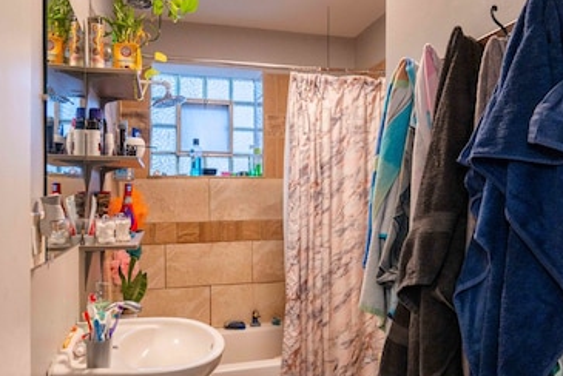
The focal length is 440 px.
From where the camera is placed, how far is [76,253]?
1.77m

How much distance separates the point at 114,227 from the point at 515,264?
137cm

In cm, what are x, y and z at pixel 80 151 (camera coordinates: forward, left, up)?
(153, 69, 12)

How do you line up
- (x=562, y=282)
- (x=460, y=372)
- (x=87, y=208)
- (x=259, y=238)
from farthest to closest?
(x=259, y=238), (x=87, y=208), (x=460, y=372), (x=562, y=282)

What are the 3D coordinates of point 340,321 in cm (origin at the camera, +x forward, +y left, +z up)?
(269, -36, -82)

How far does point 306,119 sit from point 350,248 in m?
0.86

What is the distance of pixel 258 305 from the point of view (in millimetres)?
3192

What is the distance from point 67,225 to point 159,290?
5.65 ft

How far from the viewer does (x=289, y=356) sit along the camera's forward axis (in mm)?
2581

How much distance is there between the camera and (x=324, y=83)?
280 centimetres

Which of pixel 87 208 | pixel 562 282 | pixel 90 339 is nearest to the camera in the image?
pixel 562 282

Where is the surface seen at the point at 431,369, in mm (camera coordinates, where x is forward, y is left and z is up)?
(836, -288, -349)

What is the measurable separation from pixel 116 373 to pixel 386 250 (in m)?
0.86

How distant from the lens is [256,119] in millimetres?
3577

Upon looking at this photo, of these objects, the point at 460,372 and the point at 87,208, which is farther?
the point at 87,208

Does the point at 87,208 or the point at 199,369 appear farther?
the point at 87,208

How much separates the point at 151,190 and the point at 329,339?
5.05 feet

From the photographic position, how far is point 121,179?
276 cm

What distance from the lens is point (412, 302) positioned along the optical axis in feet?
2.96

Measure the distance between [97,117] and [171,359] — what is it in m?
0.98

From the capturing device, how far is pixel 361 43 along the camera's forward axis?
139 inches

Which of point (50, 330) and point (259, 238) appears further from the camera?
point (259, 238)

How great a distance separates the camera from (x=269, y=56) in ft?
11.4
